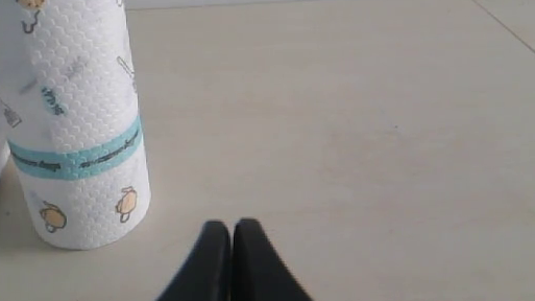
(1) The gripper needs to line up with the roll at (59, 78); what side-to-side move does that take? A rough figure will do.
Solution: Looks like 90 millimetres to the left.
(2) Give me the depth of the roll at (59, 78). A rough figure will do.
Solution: Estimated at 272 millimetres.
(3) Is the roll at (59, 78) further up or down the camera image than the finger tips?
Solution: The roll at (59, 78) is further up in the camera image.
